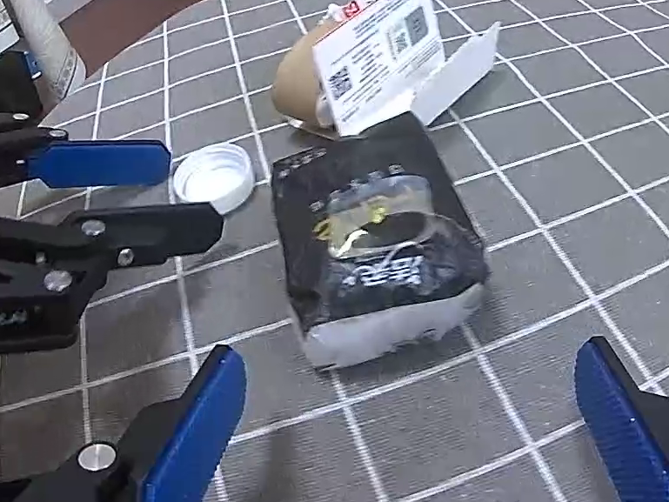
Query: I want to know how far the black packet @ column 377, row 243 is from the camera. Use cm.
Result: Approx. 14.0 cm
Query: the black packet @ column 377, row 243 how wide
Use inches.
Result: Approx. 2.1 in
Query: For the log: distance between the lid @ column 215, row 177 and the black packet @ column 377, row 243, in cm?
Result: Approx. 9.1 cm
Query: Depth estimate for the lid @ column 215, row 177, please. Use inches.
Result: Approx. 7.8 in
